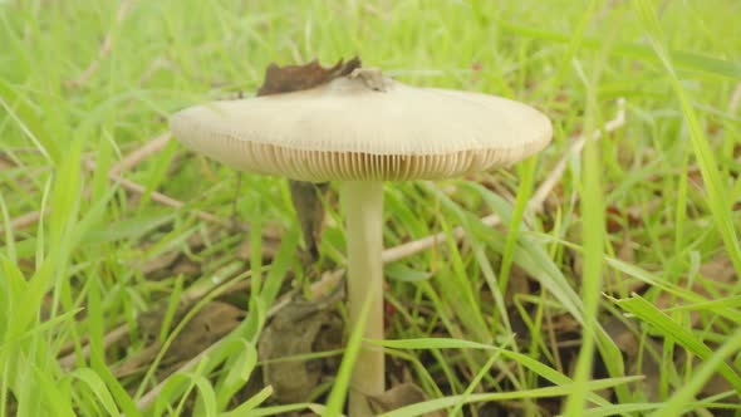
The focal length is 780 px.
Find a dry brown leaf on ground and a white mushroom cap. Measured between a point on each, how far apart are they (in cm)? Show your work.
Dry brown leaf on ground: pixel (185, 339), depth ≈ 24.5 cm
White mushroom cap: pixel (366, 133), depth ≈ 18.8 cm
Gap across the image ≈ 8.3 cm
Depth gap = 24.5 − 18.8 = 5.7 cm
Total distance = √(gap across the image² + depth gap²) = √(8.3² + 5.7²) = 10.1 cm
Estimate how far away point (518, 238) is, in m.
0.235
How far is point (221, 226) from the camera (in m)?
0.295
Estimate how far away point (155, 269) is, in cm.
27.7
